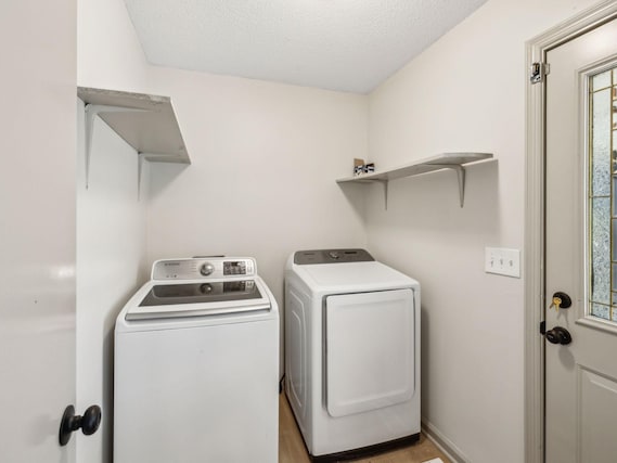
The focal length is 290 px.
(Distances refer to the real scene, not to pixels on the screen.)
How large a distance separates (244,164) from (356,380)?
1.73m

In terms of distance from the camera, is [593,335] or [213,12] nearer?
[593,335]

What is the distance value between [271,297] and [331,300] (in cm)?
34

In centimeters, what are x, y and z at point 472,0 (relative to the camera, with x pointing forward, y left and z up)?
(152, -84, 119)

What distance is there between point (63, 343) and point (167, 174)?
5.82 feet

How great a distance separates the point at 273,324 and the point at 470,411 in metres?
1.23

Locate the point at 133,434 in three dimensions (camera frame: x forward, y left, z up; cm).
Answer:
(123, 76, -87)

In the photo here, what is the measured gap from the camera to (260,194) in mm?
2362

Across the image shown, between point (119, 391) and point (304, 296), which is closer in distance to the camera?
point (119, 391)

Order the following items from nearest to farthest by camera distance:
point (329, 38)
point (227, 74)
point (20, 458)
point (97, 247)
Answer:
point (20, 458)
point (97, 247)
point (329, 38)
point (227, 74)

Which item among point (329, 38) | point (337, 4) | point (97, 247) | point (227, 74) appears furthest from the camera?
point (227, 74)

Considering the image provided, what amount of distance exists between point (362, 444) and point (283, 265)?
1.31 m

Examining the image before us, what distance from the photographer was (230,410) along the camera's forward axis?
134 cm

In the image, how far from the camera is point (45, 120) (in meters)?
0.51

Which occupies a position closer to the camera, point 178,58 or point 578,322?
point 578,322

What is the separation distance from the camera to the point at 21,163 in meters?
0.43

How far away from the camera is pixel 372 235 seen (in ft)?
8.46

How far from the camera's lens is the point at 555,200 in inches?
49.1

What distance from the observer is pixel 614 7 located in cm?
105

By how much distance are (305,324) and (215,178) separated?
4.28ft

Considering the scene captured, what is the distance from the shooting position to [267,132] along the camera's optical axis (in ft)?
7.79

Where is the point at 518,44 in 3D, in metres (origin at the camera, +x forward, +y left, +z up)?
(1.38, -0.97, 0.87)

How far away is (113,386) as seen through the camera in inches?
54.2
